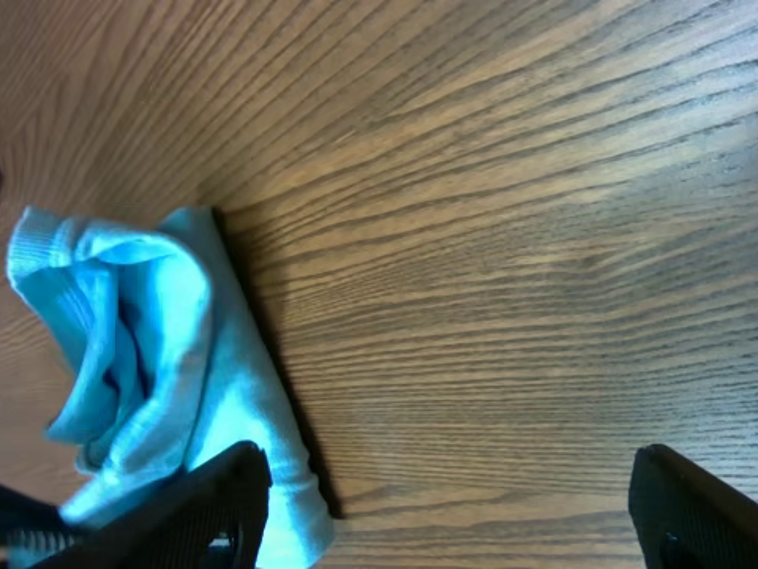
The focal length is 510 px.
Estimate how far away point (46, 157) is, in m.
0.372
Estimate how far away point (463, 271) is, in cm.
20.2
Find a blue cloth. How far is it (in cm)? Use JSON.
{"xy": [131, 293], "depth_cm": 26.0}
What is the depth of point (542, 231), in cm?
17.9
